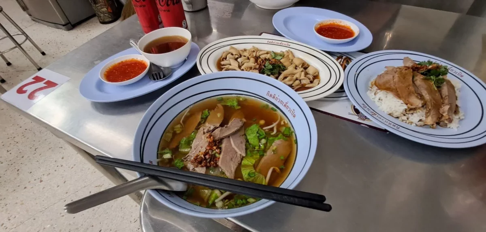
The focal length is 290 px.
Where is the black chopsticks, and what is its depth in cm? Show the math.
Pixel: (223, 183)
Endpoints: (95, 158), (330, 206)
Size in the image = sqrt((330 - 95)**2 + (206 - 158)**2) = 240 px
Actual size ~ 24.0 cm
Depth = focal length * actual size / size in the image = 290 * 24.0 / 240 = 29.0 cm
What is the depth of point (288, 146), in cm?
38.5
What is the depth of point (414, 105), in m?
0.410
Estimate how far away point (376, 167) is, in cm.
38.8
